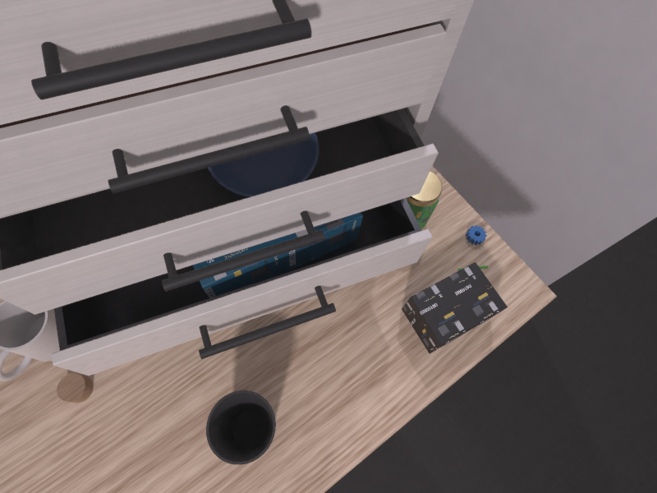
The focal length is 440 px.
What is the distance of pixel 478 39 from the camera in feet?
3.068

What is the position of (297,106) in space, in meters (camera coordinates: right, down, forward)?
(-0.026, -0.120, 0.377)

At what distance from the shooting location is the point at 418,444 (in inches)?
46.56

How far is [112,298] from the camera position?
0.546 metres

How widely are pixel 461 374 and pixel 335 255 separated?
0.872 feet

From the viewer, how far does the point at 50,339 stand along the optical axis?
583 millimetres

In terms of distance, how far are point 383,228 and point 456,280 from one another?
138 mm

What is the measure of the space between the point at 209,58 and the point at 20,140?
15.5cm

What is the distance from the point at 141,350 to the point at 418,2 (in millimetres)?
441

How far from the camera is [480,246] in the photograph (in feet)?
2.412

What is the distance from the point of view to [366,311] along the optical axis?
2.232 ft

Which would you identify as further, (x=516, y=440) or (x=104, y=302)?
(x=516, y=440)

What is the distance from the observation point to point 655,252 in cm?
145.2

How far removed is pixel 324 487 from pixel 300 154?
0.432 m

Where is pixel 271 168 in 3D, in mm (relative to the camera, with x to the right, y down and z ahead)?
(-66, -91, 510)

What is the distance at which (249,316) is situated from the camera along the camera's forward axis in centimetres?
53.1

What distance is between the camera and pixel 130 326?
0.469 m

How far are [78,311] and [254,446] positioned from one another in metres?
0.285

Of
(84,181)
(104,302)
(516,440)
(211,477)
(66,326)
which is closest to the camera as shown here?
(84,181)

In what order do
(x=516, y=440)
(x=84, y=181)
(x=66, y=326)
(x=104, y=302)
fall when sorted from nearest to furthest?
1. (x=84, y=181)
2. (x=66, y=326)
3. (x=104, y=302)
4. (x=516, y=440)

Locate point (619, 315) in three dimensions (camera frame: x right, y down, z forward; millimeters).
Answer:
(897, 214, 1357)

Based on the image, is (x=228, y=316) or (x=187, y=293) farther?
(x=187, y=293)
